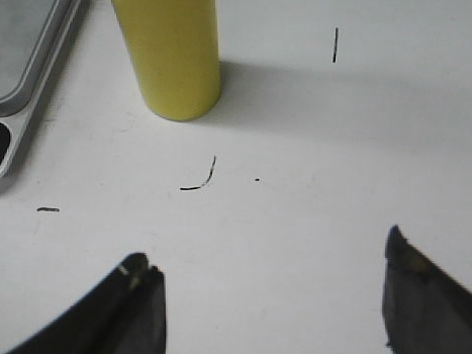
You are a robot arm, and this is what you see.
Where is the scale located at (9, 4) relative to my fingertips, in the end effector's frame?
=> 200 mm to the left, 39 mm up, 303 mm forward
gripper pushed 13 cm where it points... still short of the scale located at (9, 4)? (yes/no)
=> yes
